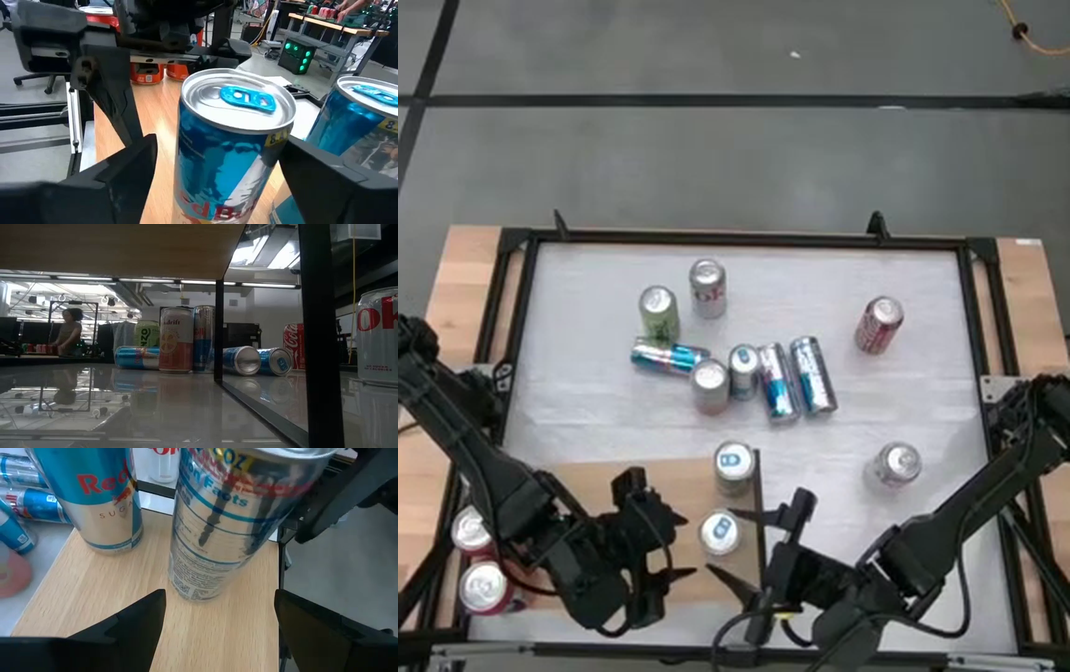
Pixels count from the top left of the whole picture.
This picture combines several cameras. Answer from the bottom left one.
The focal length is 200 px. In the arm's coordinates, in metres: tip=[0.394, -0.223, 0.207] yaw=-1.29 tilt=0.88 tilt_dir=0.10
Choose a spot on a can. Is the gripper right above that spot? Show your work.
Can: at (231, 528)
Where the gripper would land: (197, 622)
Error right in the image ~ -0.005 m, ignoring height (the point only appears right of the landing spot because of the viewpoint)
Error up in the image ~ 0.015 m
Image right, in the arm's axes = (cos(yaw), sin(yaw)) = (cos(-1.29), sin(-1.29)) = (0.277, -0.961)
Image up, in the arm's axes = (-sin(yaw), cos(yaw)) = (0.961, 0.277)
Move = error right * image right + error up * image up = -0.005 * (0.277, -0.961) + 0.015 * (0.961, 0.277) = (0.013, 0.009) m
New position = tip + move = (0.394, -0.223) + (0.013, 0.009) = (0.407, -0.214) m
Length of the move = sqrt(0.013**2 + 0.009**2) = 0.016 m
Lined up (within 0.02 m)? 0.016 < 0.02, so yes
